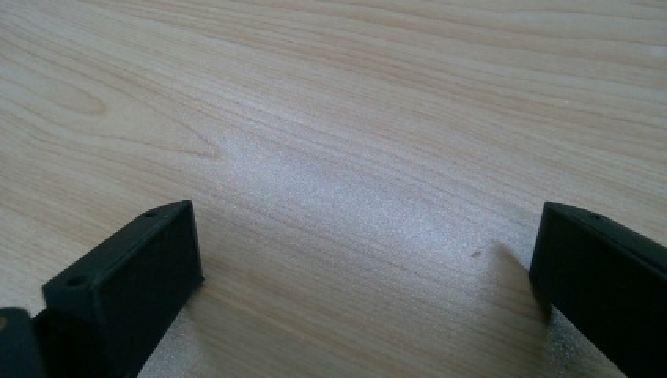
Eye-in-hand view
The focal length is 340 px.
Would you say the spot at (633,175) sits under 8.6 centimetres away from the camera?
no
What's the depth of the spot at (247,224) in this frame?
10.5 centimetres.
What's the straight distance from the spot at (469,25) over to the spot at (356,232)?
About 10.4 centimetres, straight-line.
